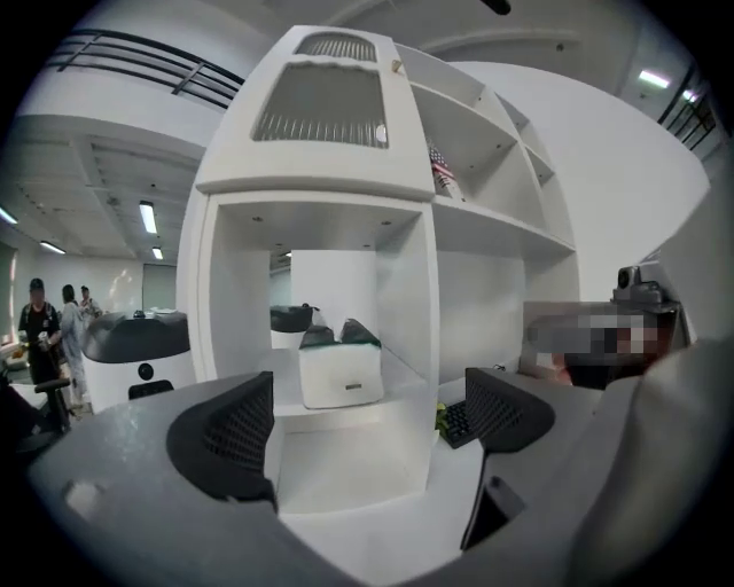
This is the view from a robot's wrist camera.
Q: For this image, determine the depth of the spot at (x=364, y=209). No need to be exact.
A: That's 8 in.
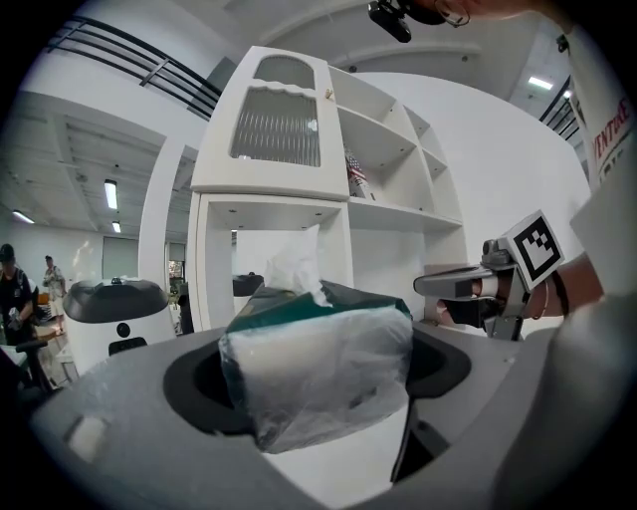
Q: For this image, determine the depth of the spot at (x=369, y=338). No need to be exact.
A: That's 3 in.
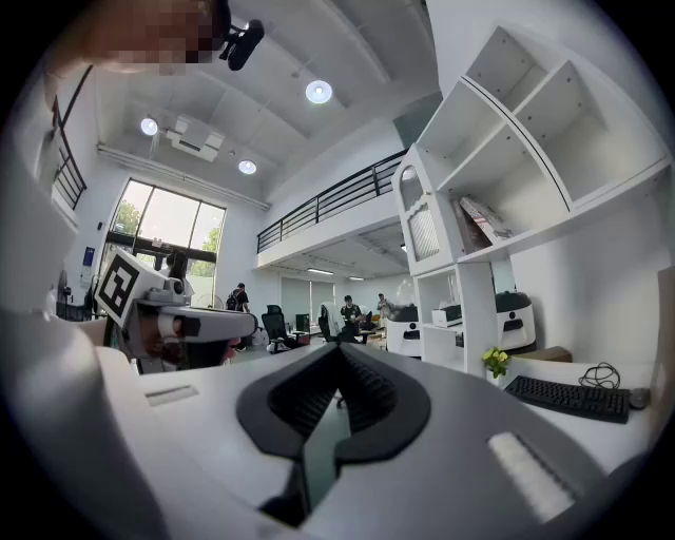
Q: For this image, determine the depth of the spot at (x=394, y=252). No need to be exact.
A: That's 170 in.
